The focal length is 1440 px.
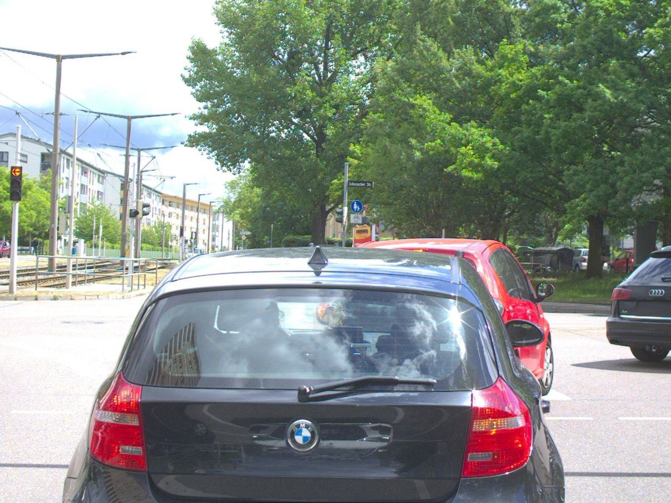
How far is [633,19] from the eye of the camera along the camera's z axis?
4051 cm

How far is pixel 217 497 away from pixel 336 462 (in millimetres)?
399

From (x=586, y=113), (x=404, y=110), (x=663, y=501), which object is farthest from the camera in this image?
(x=404, y=110)

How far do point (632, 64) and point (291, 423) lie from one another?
33.9m

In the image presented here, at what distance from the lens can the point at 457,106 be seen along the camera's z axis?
50928mm

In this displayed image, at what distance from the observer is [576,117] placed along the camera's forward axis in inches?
1665

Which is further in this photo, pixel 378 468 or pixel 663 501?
pixel 663 501

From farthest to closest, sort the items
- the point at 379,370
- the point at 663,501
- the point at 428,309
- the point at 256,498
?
the point at 663,501 → the point at 379,370 → the point at 428,309 → the point at 256,498

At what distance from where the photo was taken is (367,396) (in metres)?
4.35

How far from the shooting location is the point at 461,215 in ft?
167

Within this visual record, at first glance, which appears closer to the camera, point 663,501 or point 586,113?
point 663,501

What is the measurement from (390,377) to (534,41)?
142 feet

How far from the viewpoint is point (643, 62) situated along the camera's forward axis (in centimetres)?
4306

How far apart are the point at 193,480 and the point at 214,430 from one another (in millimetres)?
173

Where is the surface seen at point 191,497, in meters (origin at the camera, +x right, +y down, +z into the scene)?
(-0.43, 0.74, 4.33)

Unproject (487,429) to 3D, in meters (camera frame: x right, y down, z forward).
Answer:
(0.47, 0.55, 4.44)

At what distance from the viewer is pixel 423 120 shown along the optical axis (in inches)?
2167

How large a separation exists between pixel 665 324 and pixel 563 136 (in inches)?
1066

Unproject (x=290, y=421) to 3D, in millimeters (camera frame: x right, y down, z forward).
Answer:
(-137, 512, 4347)

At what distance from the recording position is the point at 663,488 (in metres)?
8.64

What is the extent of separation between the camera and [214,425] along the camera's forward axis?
170 inches

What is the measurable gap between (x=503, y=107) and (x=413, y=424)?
2039 inches
